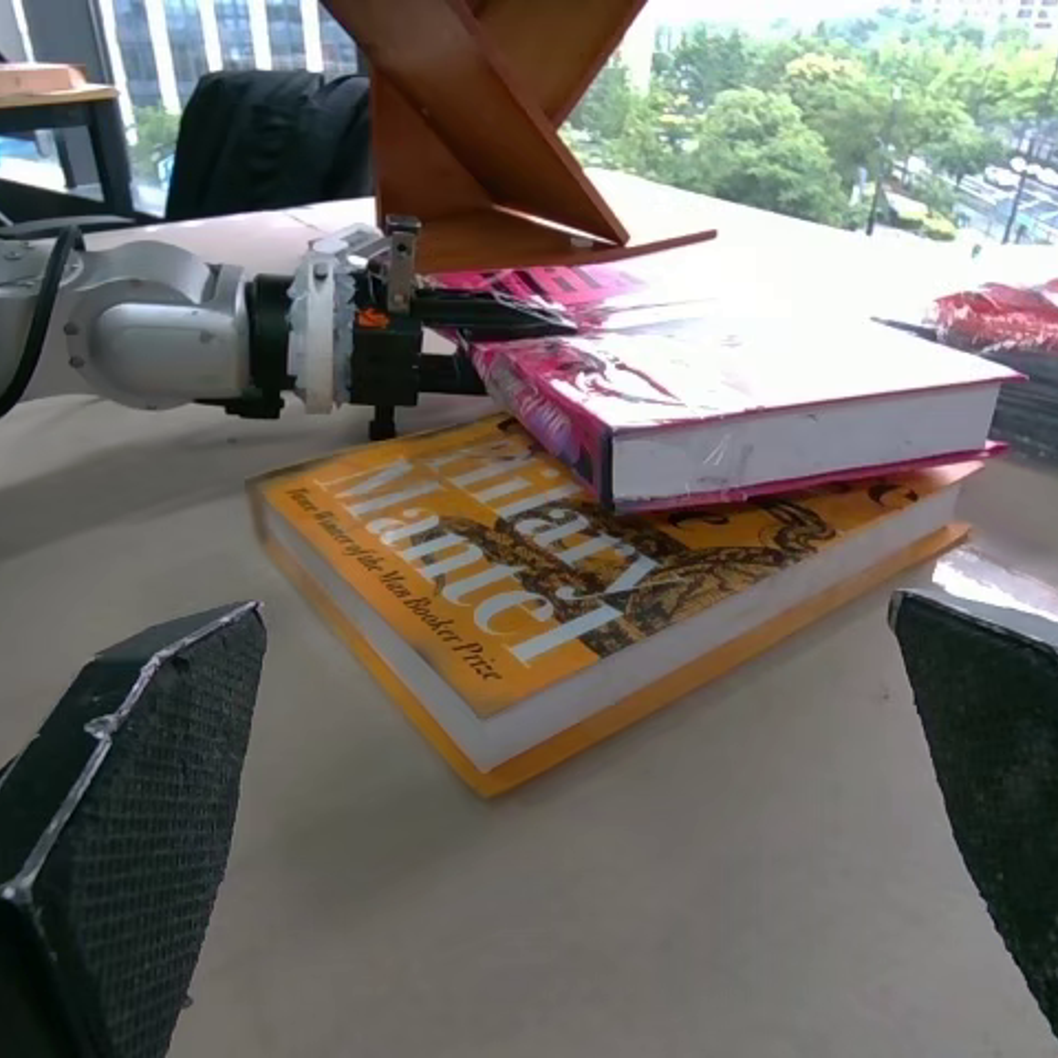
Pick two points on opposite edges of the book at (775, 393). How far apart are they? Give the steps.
Physical size ≈ 17.3 cm
Edge pixels: (521, 419), (1012, 370)
Size in the image = √((1012 - 521)² + (419 - 370)²) = 493 px
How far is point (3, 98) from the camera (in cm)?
131.6
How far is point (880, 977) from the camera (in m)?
0.195
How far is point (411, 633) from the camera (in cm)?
25.0
